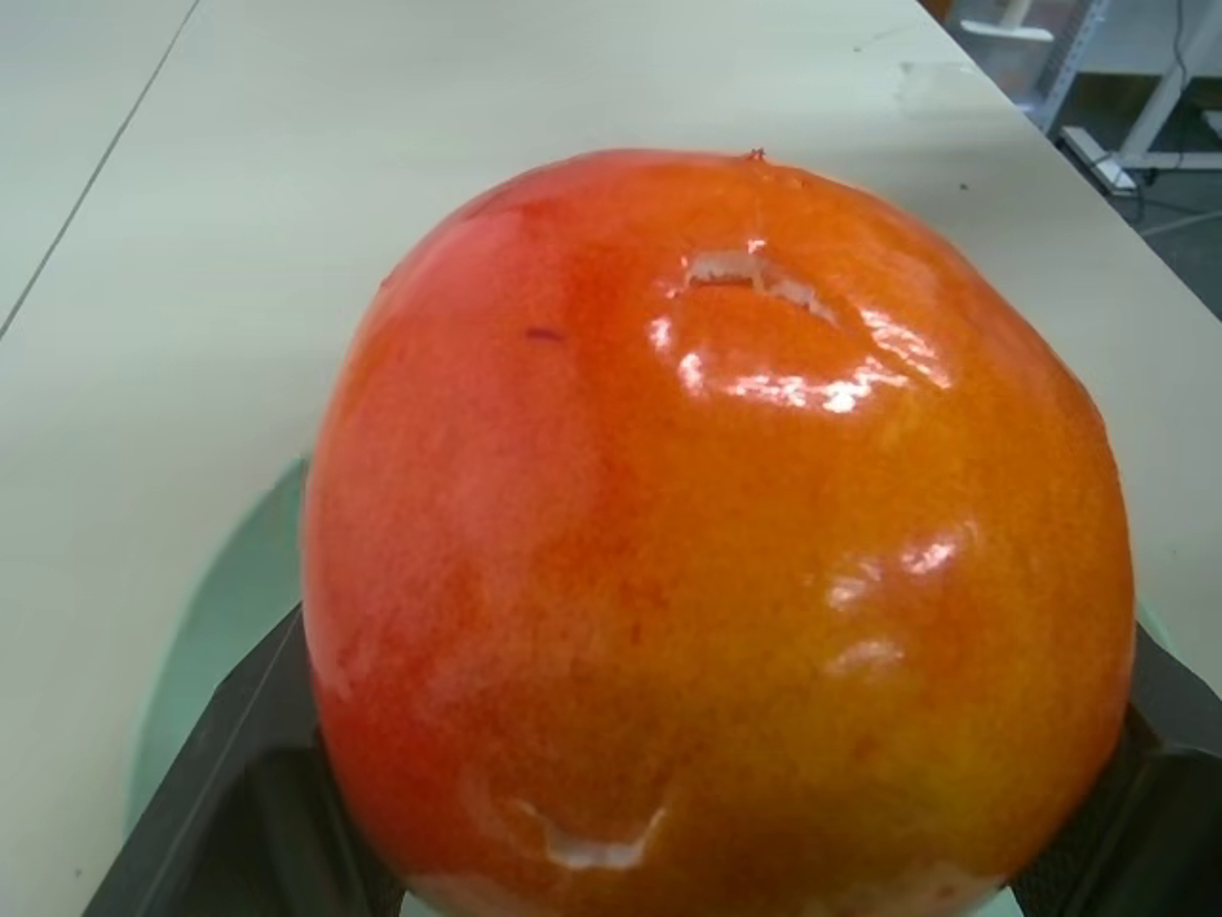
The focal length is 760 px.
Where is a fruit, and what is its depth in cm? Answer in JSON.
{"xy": [707, 533], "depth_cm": 5.1}
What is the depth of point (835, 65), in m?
0.376
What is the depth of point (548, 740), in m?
0.052
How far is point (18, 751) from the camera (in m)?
0.151
